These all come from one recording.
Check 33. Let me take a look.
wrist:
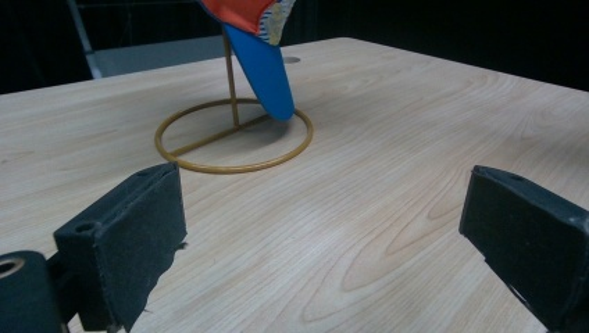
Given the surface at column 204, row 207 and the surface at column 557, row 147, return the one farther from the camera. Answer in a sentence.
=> The more distant is the surface at column 557, row 147.
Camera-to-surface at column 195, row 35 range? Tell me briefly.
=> Depth: 1807 millimetres.
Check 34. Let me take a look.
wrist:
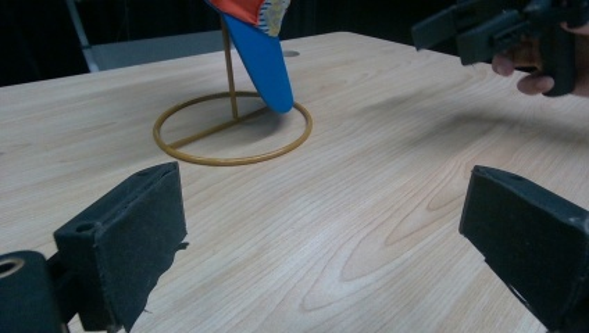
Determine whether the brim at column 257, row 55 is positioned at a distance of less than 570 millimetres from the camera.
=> yep
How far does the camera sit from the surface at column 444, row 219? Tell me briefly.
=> Somewhere near 204 millimetres.
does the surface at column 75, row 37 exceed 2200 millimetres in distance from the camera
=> nope
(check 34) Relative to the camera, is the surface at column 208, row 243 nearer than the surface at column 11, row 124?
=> yep
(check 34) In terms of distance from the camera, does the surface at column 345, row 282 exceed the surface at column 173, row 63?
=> nope
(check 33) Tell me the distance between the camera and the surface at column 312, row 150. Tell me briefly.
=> Somewhere near 287 millimetres.
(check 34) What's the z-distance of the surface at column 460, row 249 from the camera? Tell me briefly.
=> Approximately 183 millimetres.
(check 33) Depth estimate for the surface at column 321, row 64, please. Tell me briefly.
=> Roughly 538 millimetres from the viewpoint.
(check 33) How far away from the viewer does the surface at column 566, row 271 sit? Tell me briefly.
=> Estimated at 61 millimetres.
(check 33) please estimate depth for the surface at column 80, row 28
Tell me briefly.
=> Approximately 1339 millimetres.
